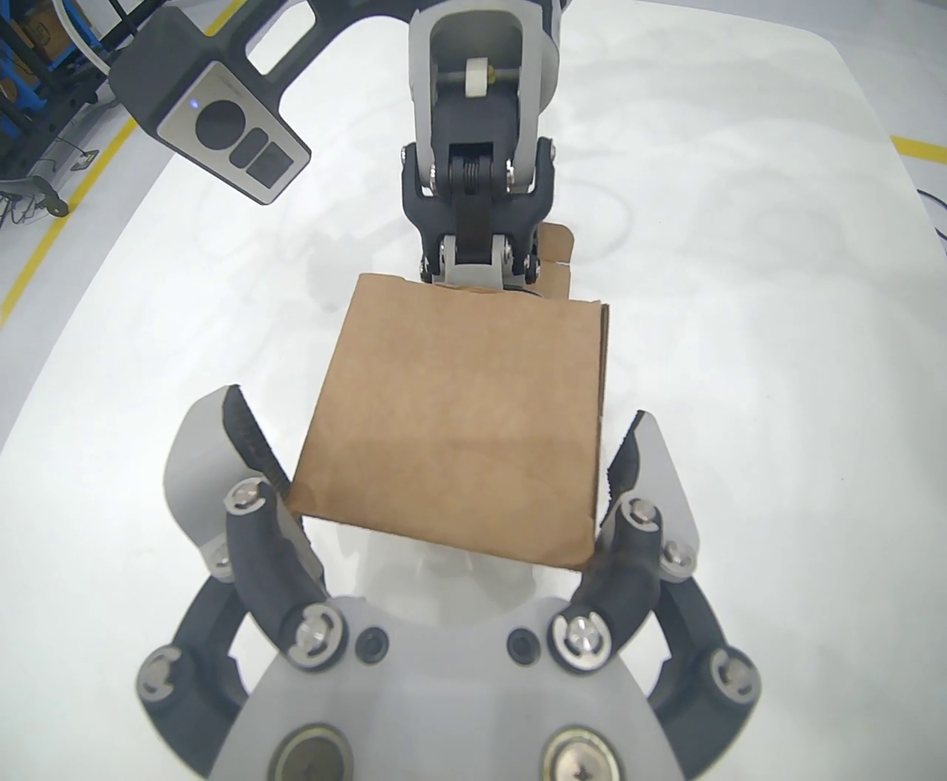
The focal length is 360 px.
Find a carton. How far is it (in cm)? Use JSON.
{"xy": [459, 421], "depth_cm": 10.1}
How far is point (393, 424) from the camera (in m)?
0.10
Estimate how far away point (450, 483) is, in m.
0.10
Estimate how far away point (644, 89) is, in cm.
27.0
